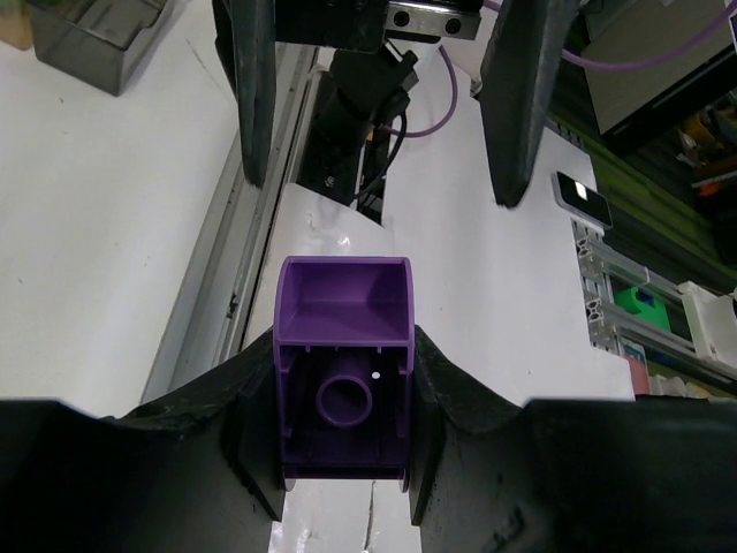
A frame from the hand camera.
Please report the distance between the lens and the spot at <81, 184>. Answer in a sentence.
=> Relative to the camera, the spot at <81, 184> sits at a depth of 39.0 centimetres.
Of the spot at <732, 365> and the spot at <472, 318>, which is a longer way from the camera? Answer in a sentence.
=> Of the spot at <732, 365> and the spot at <472, 318>, the more remote from the camera is the spot at <732, 365>.
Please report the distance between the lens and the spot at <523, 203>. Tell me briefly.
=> The spot at <523, 203> sits 74.3 centimetres from the camera.
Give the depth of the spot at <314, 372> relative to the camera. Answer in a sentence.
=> The range from the camera to the spot at <314, 372> is 9.6 centimetres.
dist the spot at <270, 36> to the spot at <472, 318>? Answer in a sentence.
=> The straight-line distance between the spot at <270, 36> and the spot at <472, 318> is 49.6 centimetres.
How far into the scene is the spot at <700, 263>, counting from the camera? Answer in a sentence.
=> From where the picture was taken, the spot at <700, 263> is about 343.7 centimetres away.
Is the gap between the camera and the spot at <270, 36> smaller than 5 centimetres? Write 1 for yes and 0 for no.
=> 0
